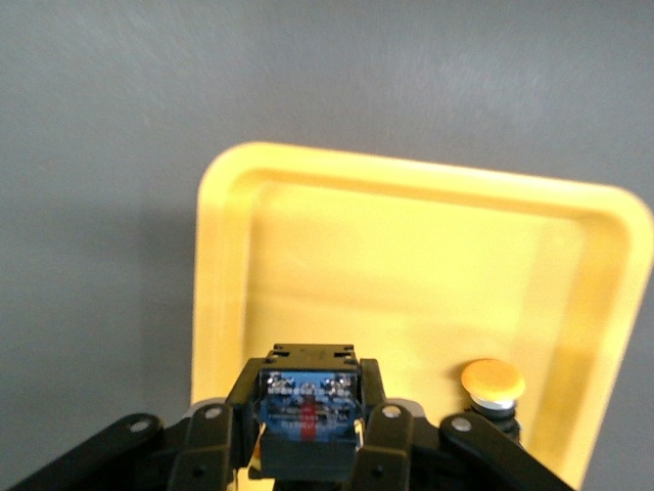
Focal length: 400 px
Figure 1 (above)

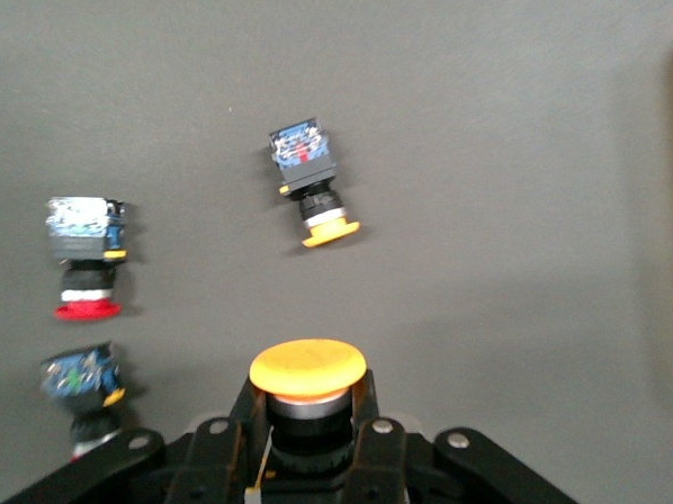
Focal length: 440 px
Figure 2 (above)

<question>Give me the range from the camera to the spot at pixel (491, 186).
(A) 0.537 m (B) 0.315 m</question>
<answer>B</answer>
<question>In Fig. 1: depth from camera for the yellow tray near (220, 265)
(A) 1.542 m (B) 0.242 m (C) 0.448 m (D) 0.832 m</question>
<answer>B</answer>
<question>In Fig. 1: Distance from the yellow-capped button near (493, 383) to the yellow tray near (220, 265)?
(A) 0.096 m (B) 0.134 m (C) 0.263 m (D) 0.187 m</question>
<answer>D</answer>
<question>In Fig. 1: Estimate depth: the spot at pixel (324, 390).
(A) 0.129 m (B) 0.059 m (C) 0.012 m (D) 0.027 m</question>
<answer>A</answer>
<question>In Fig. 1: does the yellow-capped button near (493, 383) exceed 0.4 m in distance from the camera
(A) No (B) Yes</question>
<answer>A</answer>
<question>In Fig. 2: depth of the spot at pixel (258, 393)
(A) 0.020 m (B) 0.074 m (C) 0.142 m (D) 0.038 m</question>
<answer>C</answer>
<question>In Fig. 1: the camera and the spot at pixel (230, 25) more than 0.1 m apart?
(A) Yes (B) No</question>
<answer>A</answer>
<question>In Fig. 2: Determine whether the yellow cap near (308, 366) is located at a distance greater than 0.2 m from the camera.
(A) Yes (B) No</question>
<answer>B</answer>
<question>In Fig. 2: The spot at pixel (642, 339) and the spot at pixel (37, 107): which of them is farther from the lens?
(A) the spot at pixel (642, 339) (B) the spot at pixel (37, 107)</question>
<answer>A</answer>
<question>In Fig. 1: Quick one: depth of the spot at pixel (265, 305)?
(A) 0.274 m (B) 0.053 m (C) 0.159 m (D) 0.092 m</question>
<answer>A</answer>
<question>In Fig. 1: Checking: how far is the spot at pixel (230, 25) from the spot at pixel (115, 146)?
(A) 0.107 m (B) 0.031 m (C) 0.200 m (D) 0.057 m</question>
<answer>A</answer>
